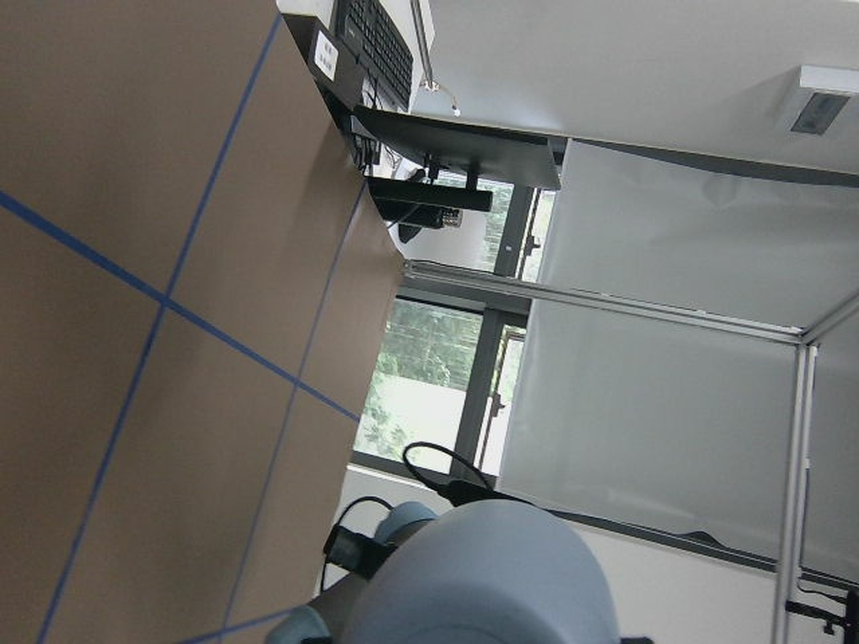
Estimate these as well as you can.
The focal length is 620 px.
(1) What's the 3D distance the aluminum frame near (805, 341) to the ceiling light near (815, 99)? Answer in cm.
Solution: 140.5 cm
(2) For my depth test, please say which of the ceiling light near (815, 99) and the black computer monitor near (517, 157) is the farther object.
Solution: the ceiling light
